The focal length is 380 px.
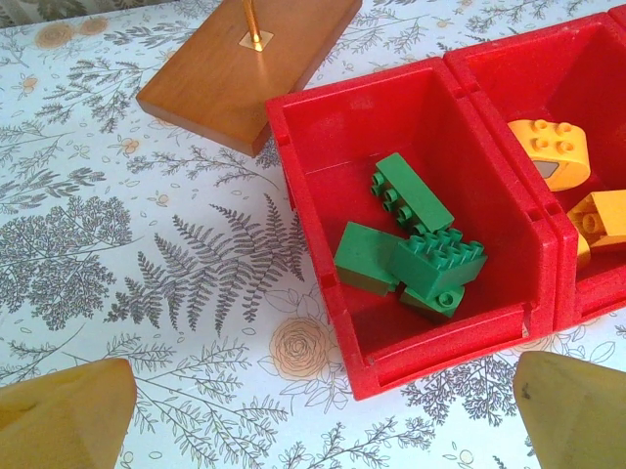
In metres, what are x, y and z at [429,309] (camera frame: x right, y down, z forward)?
(0.069, 0.045, 0.232)

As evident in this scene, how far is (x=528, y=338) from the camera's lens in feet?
0.70

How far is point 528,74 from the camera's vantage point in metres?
0.28

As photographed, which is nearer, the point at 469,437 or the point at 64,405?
the point at 64,405

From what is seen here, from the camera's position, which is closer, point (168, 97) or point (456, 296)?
point (456, 296)

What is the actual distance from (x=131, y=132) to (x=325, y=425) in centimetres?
28.6

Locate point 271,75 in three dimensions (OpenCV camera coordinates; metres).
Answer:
(-0.039, -0.139, 0.332)

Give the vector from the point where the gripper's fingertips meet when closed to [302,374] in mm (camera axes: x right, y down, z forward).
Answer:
(-11, 55, 150)

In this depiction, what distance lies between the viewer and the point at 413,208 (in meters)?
0.25

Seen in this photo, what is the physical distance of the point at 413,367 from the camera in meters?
0.21

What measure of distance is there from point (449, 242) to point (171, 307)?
0.634 ft

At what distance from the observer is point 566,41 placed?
257mm

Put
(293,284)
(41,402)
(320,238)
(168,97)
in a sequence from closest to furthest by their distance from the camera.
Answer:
(41,402) → (320,238) → (293,284) → (168,97)

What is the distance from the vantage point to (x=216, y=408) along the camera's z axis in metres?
0.24

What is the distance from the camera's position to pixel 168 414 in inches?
9.36

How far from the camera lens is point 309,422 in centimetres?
23.2

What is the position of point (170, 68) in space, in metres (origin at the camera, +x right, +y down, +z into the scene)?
(-0.131, -0.150, 0.341)

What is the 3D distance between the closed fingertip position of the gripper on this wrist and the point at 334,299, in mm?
90

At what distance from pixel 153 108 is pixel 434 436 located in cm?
33.1

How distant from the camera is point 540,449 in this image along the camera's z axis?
8.5cm

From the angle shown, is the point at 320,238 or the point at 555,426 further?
the point at 320,238

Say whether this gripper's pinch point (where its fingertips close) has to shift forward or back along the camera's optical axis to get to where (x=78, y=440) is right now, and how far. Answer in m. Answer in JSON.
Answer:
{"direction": "back", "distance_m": 0.018}

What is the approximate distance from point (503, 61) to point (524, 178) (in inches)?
4.03

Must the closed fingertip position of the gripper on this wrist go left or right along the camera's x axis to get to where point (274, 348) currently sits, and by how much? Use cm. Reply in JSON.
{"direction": "left", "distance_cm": 3.0}

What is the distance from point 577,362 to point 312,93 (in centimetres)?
20.2

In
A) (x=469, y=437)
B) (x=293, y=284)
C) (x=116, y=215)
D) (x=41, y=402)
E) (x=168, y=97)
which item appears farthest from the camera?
(x=168, y=97)

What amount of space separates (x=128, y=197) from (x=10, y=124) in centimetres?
15.3
